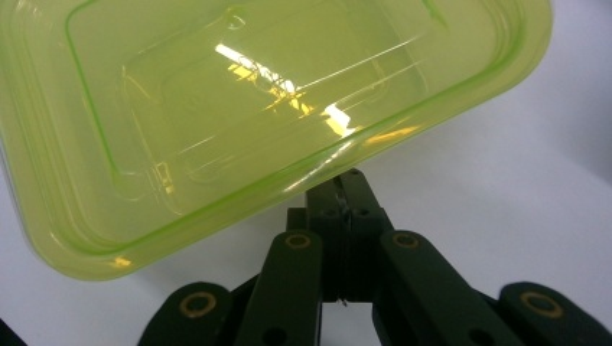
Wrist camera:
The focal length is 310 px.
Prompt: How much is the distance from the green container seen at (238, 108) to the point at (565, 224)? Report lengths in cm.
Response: 15

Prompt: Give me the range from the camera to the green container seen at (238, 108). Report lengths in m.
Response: 0.14

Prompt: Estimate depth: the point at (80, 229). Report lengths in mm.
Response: 137

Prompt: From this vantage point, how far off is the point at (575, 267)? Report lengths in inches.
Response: 5

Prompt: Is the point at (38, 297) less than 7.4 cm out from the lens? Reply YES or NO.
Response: NO.

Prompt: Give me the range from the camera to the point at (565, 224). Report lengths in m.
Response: 0.13

